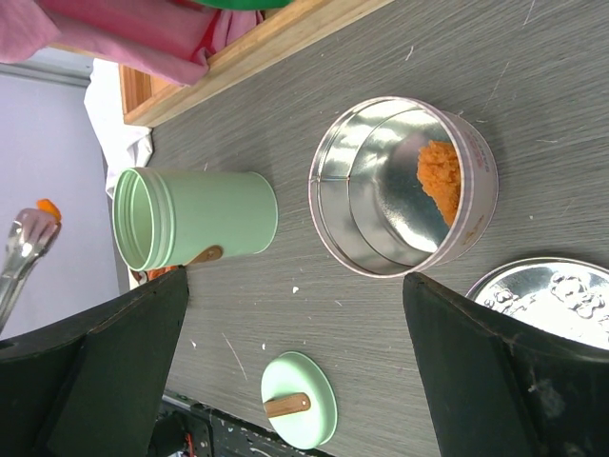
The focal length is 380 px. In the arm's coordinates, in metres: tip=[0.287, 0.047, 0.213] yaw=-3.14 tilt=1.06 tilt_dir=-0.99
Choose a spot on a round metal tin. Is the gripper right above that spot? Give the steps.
Round metal tin: pixel (553, 294)
Going straight down, the gripper lands at: (446, 250)
Error right in the image ≈ 0.053 m
Error up in the image ≈ -0.030 m
Image right, in the arm's axes = (cos(yaw), sin(yaw)) = (cos(-3.14), sin(-3.14)) = (-1.000, -0.002)
Image up, in the arm's axes = (-sin(yaw), cos(yaw)) = (0.002, -1.000)
Move = error right × image right + error up × image up = 0.053 × (-1.000, -0.002) + (-0.030) × (0.002, -1.000) = (-0.053, 0.030) m
Target = tip + move = (0.287, 0.047) + (-0.053, 0.030) = (0.234, 0.077) m
Length of the move = √((-0.053)² + 0.030²) = 0.061 m
Lined up (within 0.02 m)? 0.061 ≥ 0.02, so no
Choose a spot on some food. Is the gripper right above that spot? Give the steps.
Food: pixel (439, 173)
Going straight down, the gripper lands at: (446, 250)
Error right in the image ≈ -0.011 m
Error up in the image ≈ 0.054 m
Image right, in the arm's axes = (cos(yaw), sin(yaw)) = (cos(-3.14), sin(-3.14)) = (-1.000, -0.002)
Image up, in the arm's axes = (-sin(yaw), cos(yaw)) = (0.002, -1.000)
Move = error right × image right + error up × image up = -0.011 × (-1.000, -0.002) + 0.054 × (0.002, -1.000) = (0.011, -0.054) m
Target = tip + move = (0.287, 0.047) + (0.011, -0.054) = (0.298, -0.007) m
Length of the move = √(0.011² + (-0.054)²) = 0.055 m
Lined up (within 0.02 m)? 0.055 ≥ 0.02, so no
